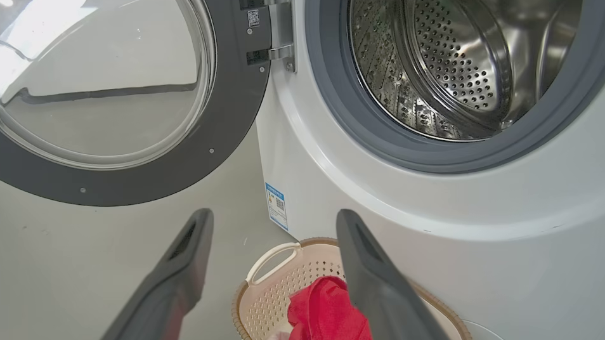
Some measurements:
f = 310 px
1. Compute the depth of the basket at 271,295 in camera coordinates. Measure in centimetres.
I'd estimate 50.1 centimetres.
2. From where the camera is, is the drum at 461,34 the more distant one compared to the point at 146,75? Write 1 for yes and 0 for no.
1
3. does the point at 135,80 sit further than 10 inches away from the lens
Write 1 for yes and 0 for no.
1
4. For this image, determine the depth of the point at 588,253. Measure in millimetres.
294 millimetres.
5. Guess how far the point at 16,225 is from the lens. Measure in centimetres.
Approximately 79.0 centimetres.
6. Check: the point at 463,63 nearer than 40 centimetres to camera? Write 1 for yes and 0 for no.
0
